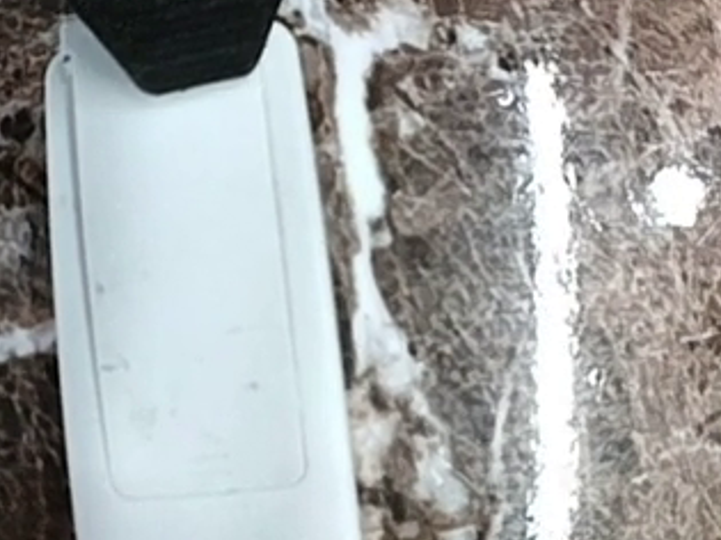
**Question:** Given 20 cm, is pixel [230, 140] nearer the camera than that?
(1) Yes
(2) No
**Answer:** (1) Yes

